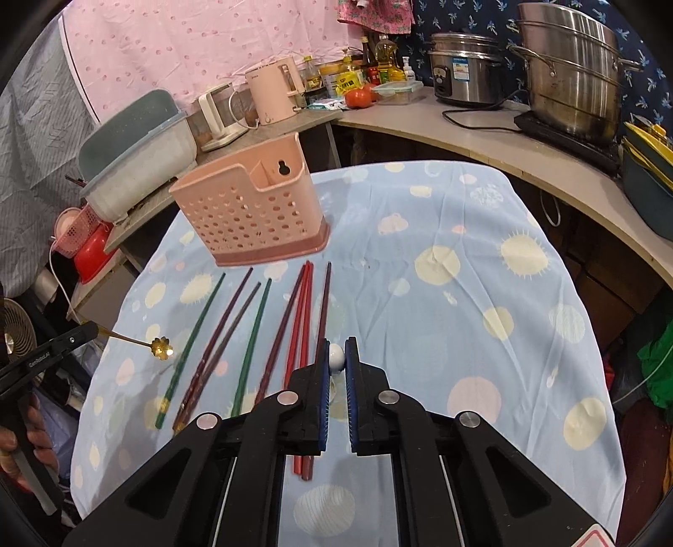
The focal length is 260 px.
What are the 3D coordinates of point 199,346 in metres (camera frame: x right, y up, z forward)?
(-0.176, -0.079, 0.290)

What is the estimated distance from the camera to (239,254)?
1.181ft

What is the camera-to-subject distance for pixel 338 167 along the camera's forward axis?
0.868 metres

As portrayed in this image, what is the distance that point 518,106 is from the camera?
61.9 centimetres

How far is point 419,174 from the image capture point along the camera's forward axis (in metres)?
0.391

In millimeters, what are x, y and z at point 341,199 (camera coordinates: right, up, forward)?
(5, 134, 402)

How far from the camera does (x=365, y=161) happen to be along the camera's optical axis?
0.917 meters

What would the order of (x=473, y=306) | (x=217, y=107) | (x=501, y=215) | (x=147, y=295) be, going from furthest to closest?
(x=217, y=107), (x=147, y=295), (x=501, y=215), (x=473, y=306)

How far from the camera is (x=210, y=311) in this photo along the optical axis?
1.065 feet

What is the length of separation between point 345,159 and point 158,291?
0.825 m

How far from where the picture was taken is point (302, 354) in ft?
0.824

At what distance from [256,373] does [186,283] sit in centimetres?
23.1

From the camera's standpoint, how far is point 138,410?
237mm

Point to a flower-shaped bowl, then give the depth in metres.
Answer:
(162,348), 0.255 metres

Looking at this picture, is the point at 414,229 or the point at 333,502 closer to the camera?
the point at 333,502

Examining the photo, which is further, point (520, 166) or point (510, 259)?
point (520, 166)

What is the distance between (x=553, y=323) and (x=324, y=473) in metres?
0.248

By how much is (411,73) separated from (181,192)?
3.682 ft
